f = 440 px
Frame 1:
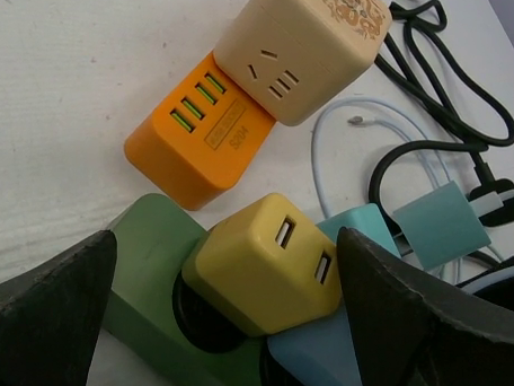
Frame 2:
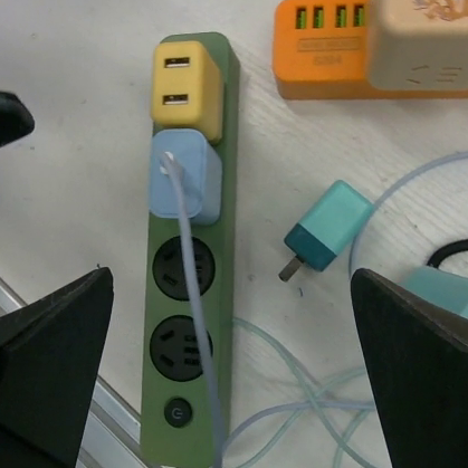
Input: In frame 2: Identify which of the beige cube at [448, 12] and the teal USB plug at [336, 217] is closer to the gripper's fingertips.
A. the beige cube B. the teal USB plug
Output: B
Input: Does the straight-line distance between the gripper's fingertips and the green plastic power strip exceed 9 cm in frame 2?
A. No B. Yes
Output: B
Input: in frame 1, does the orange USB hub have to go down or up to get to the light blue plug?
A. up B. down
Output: B
